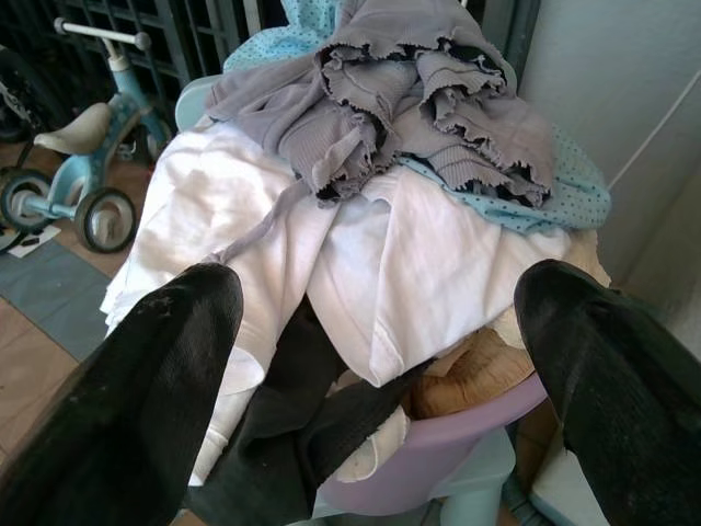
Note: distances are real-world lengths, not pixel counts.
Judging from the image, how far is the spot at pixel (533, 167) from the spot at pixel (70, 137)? roughly 121.7 cm
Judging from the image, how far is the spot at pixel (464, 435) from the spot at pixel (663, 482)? roughly 20.5 cm
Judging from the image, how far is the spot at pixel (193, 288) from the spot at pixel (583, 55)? roughly 91.7 cm
